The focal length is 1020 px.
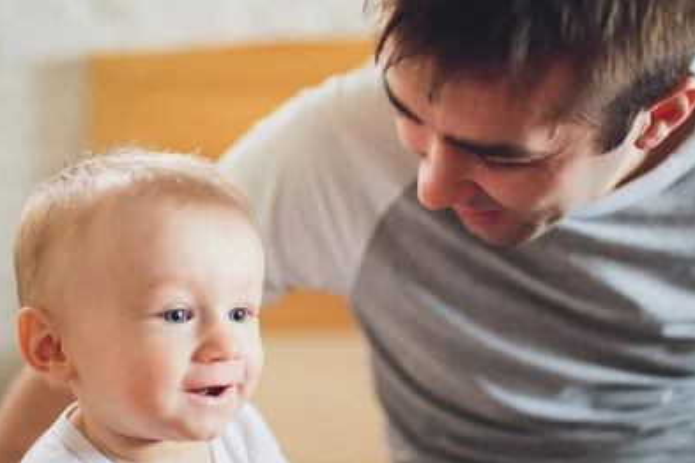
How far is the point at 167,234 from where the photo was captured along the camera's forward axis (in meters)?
0.61

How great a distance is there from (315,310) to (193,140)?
31 cm

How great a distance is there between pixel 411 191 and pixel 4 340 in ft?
3.25

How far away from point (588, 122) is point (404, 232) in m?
0.22

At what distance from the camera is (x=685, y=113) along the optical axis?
801 millimetres

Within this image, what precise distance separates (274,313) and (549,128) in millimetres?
837

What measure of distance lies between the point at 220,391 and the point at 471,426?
0.36 m

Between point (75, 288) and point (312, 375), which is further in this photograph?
point (312, 375)

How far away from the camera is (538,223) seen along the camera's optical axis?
0.81 metres

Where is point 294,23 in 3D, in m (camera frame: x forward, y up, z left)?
(1.58, 0.32, 0.08)

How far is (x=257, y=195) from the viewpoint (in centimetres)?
86

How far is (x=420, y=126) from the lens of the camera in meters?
0.74

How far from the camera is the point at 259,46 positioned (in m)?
1.56

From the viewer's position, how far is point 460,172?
736 millimetres

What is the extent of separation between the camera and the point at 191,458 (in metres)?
0.66

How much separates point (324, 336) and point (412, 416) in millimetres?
576

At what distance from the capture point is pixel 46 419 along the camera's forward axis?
0.71m

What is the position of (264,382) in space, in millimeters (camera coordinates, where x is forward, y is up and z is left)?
(1348, -201, 110)

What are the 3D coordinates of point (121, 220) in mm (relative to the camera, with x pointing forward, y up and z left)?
(608, 7, 135)

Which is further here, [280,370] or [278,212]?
[280,370]

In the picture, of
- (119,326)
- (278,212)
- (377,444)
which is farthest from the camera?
(377,444)

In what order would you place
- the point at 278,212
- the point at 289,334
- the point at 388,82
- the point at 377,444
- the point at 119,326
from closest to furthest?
the point at 119,326
the point at 388,82
the point at 278,212
the point at 377,444
the point at 289,334

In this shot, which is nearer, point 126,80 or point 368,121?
point 368,121
